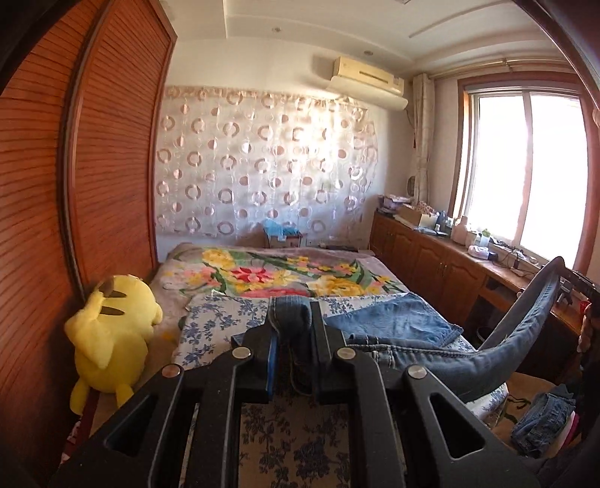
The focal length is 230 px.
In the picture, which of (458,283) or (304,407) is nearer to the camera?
(304,407)

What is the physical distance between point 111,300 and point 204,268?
671 millimetres

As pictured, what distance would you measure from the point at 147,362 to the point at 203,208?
1.66m

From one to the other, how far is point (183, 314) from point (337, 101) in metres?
2.12

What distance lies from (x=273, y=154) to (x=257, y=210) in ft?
1.73

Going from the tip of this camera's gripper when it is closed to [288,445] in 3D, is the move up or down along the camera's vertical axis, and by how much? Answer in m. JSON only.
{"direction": "down", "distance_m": 0.213}

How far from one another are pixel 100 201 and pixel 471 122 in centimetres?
262.5

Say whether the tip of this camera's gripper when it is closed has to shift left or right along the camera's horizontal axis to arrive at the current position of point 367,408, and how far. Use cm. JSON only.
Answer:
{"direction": "right", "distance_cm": 2.1}

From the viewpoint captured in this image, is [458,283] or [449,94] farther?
[449,94]

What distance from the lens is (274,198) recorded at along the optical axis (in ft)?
6.71

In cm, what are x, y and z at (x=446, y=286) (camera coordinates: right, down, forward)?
(108.4, 23.8, 137.4)

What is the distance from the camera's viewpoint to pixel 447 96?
154.6 cm

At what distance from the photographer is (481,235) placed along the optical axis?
1.31 meters

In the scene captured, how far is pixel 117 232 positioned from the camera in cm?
71.3

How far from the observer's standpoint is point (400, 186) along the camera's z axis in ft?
7.27

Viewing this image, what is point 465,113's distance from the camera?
1.41 meters

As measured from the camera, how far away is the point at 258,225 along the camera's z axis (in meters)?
2.10

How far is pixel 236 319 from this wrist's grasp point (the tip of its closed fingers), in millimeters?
370

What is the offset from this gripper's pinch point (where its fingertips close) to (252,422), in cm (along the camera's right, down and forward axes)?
(-5.6, 19.6, 12.1)

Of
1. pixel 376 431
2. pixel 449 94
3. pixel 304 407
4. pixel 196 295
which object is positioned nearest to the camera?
pixel 376 431

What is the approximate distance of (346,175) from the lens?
2.08m

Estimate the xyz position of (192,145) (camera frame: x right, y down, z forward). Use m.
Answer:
(-0.874, -0.932, 1.715)

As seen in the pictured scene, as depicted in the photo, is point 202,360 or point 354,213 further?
point 354,213

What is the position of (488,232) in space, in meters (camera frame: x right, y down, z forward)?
(1.477, -0.152, 1.290)

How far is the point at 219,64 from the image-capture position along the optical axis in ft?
4.98

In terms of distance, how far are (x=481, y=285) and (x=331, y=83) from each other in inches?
78.44

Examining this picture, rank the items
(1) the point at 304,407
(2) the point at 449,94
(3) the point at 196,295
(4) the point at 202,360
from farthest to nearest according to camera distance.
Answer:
(2) the point at 449,94
(3) the point at 196,295
(4) the point at 202,360
(1) the point at 304,407
